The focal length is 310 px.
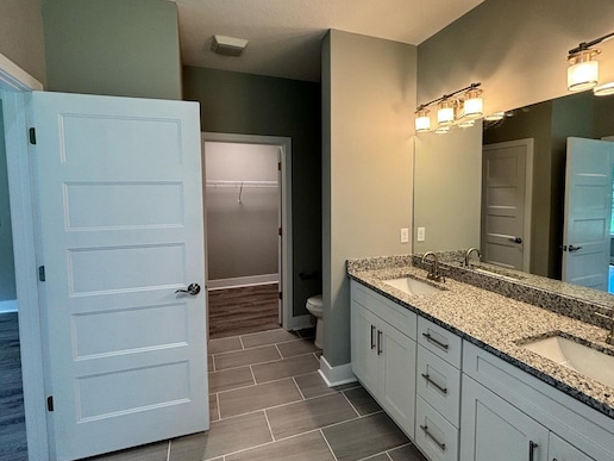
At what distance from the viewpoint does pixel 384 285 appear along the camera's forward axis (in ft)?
6.91

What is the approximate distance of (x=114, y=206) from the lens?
1757 millimetres

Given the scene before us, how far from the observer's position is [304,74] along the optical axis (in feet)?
10.4

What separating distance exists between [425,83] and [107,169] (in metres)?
2.34

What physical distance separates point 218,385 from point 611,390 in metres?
2.39

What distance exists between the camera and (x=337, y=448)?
191 centimetres

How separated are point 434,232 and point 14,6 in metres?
2.88

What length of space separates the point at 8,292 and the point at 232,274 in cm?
289

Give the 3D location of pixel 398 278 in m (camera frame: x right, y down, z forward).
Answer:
(0.69, 0.35, 2.36)

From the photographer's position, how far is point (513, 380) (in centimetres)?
119

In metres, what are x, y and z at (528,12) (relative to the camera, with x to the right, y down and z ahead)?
(1.26, -1.24, 1.70)

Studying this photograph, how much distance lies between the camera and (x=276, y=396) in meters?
2.40

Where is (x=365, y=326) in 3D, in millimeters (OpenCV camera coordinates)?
(424, 685, 2270)

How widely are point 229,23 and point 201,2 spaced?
0.89 ft

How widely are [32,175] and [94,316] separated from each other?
0.83m

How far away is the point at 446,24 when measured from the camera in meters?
2.19

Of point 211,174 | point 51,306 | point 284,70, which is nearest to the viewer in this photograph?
point 51,306

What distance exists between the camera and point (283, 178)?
341 cm

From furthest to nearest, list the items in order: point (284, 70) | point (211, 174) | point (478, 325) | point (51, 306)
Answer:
1. point (211, 174)
2. point (284, 70)
3. point (51, 306)
4. point (478, 325)

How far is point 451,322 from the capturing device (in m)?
1.50

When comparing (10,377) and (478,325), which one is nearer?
(478,325)

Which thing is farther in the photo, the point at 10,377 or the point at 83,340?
the point at 10,377

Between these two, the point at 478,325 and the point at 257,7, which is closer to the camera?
the point at 478,325
